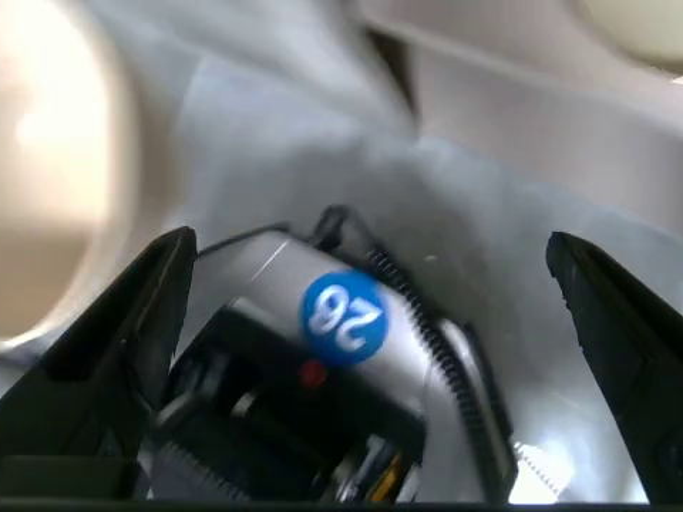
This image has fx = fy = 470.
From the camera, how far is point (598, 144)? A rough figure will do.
Around 50 cm.
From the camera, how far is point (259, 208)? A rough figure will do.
Around 79 cm.
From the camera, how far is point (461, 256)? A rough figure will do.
Around 69 cm.
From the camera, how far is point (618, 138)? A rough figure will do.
Around 48 cm.
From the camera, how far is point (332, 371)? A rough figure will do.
Around 51 cm.
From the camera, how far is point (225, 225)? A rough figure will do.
Around 81 cm.
